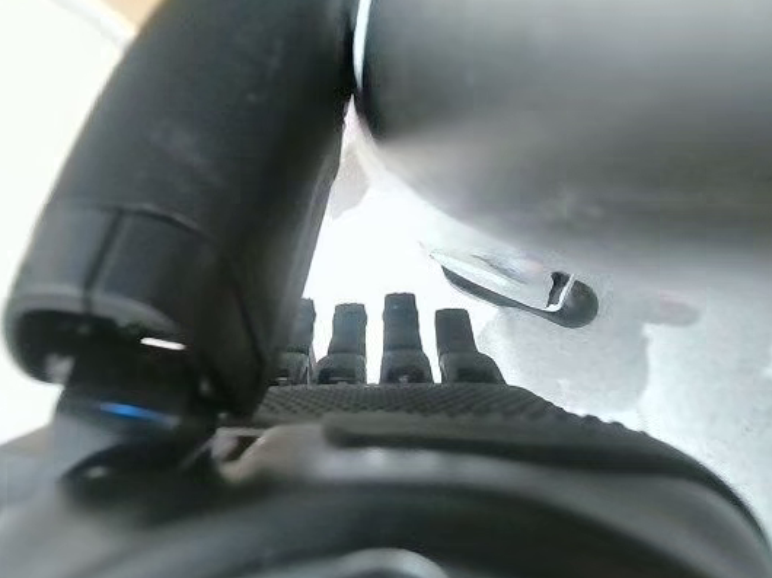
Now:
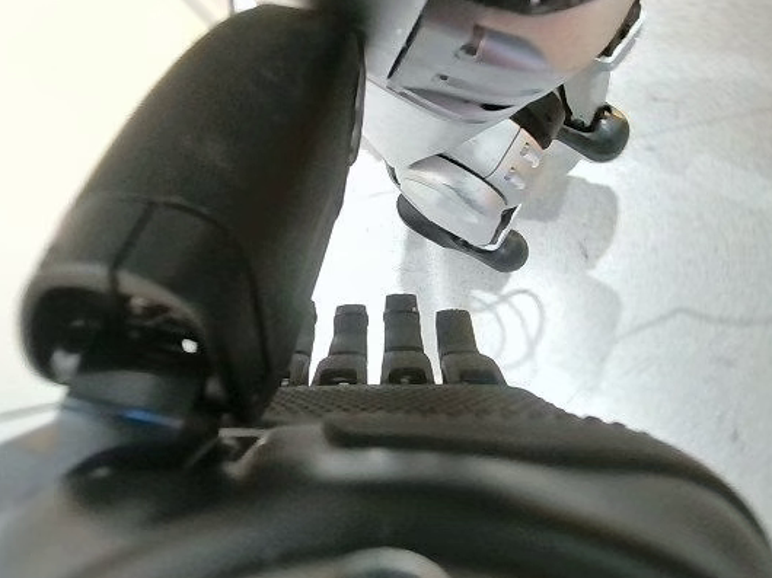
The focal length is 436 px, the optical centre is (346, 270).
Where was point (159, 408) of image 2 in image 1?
on the gripper
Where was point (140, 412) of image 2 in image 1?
on the gripper
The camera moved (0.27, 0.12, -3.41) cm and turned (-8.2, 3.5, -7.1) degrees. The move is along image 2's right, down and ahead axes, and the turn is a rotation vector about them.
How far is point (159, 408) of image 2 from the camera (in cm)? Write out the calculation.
Match in image 1: it moves with the camera, so can't triangulate
Depth ≈ 5.1 cm
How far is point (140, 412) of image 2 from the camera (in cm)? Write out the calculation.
Match in image 1: it moves with the camera, so can't triangulate
Depth ≈ 5.1 cm
